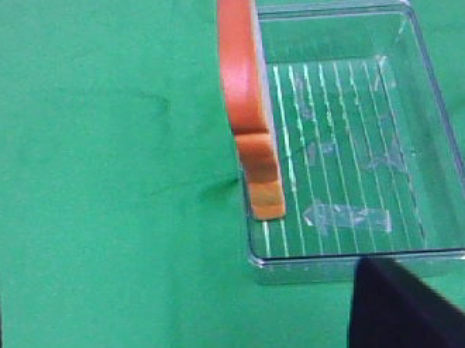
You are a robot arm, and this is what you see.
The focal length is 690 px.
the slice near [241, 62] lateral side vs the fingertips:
right
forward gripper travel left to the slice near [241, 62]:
9.9 inches
